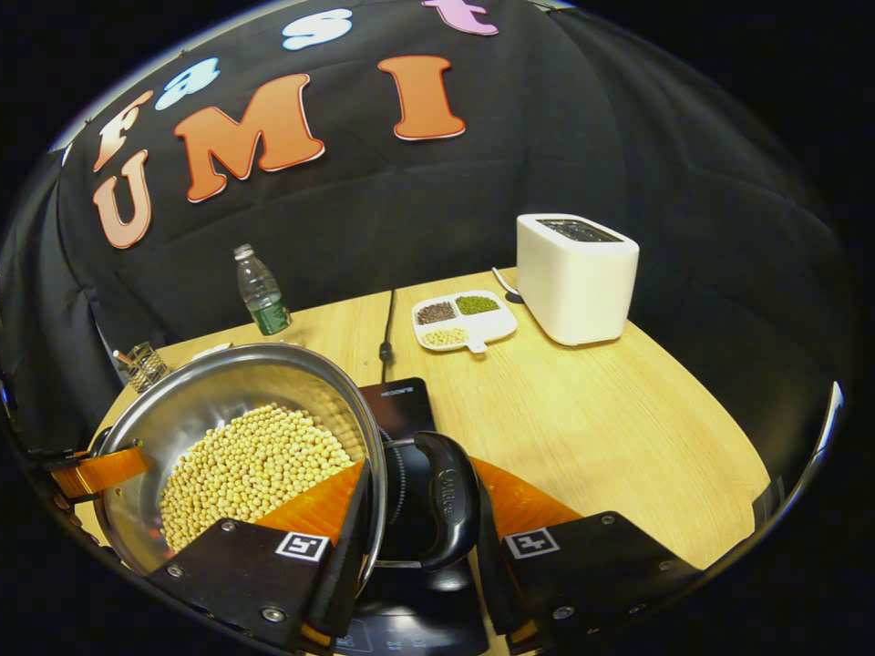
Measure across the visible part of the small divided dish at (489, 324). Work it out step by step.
Actual size ≈ 15.6 cm
Edge pixels: (414, 332), (512, 315)
Apparent size = √((512 − 414)² + (332 − 315)²) = 99 px
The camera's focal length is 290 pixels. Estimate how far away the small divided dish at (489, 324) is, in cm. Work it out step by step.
Depth = focal length × actual size / apparent size = 290 × 15.6 / 99 = 45.7 cm
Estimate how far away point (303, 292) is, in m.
0.70
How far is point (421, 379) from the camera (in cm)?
30.3
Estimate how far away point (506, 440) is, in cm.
26.8
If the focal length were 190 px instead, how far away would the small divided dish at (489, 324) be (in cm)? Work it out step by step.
Depth = focal length × actual size / apparent size = 190 × 15.6 / 99 = 29.9 cm
